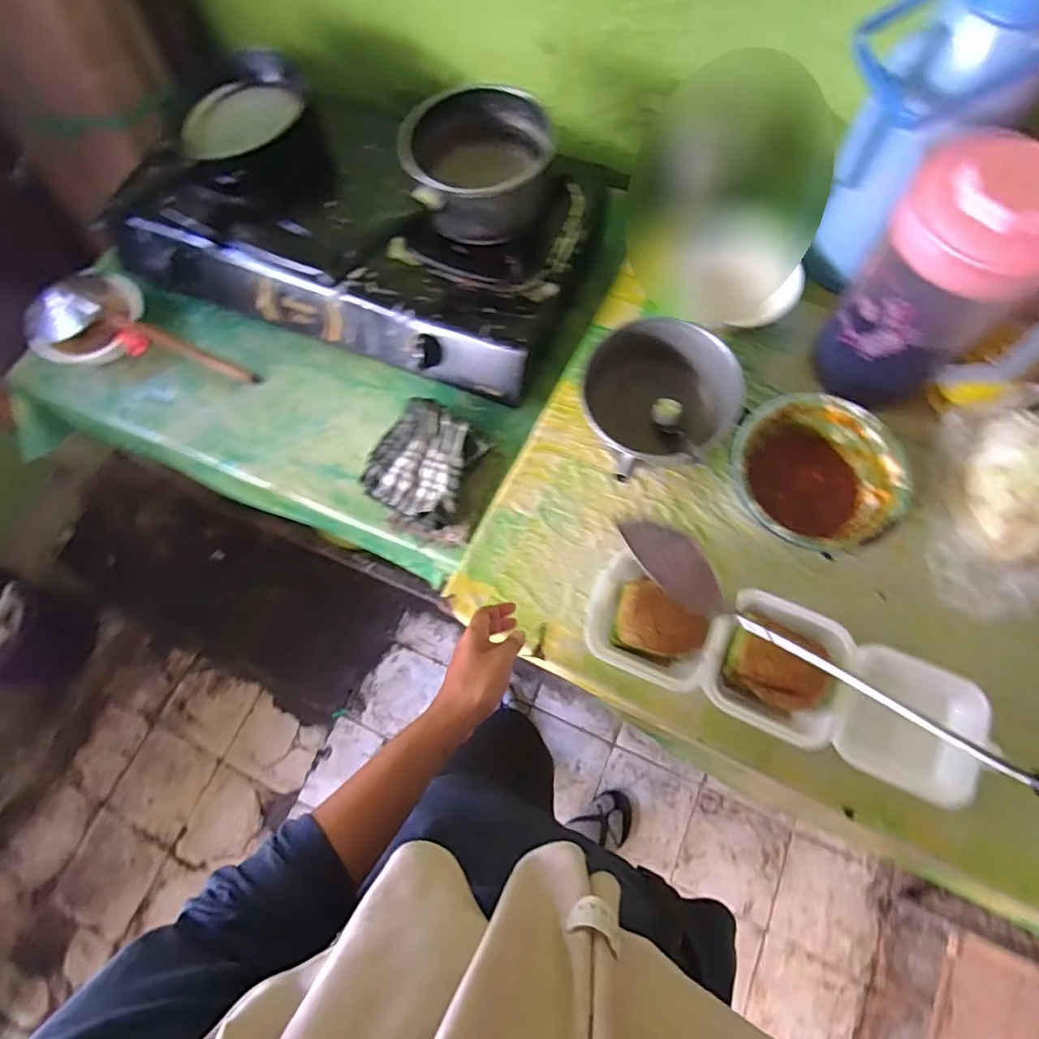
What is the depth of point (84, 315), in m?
0.835
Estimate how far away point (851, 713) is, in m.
0.551
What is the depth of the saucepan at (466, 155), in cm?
76.1
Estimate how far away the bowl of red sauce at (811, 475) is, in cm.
65.9
